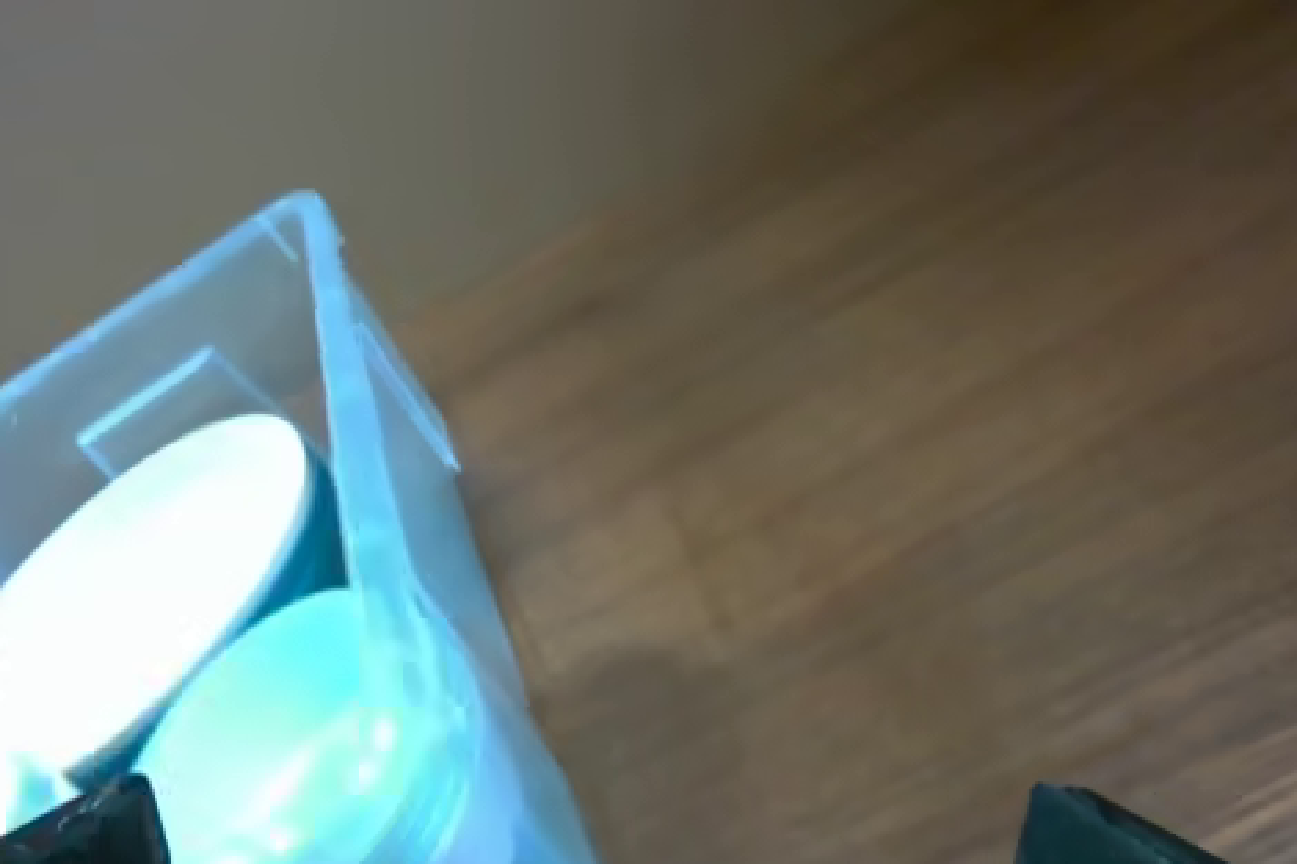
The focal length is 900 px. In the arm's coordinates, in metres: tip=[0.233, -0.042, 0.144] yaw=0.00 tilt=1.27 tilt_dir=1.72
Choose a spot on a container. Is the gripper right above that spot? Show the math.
Container: at (222, 362)
Where the gripper would land: below the image
Error right in the image: about -0.253 m
Error up in the image: about 0.321 m
Image right, in the arm's axes = (cos(yaw), sin(yaw)) = (cos(0.00), sin(0.00)) = (1.000, 0.000)
Image up, in the arm's axes = (-sin(yaw), cos(yaw)) = (0.000, 1.000)
Move = error right * image right + error up * image up = -0.253 * (1.000, 0.000) + 0.321 * (0.000, 1.000) = (-0.253, 0.321) m
Goal = tip + move = (0.233, -0.042) + (-0.253, 0.321) = (-0.020, 0.279) m
Distance to move = sqrt((-0.253)^2 + 0.321^2) = 0.409 m
Lined up (within 0.02 m)? 0.409 >= 0.02, so no
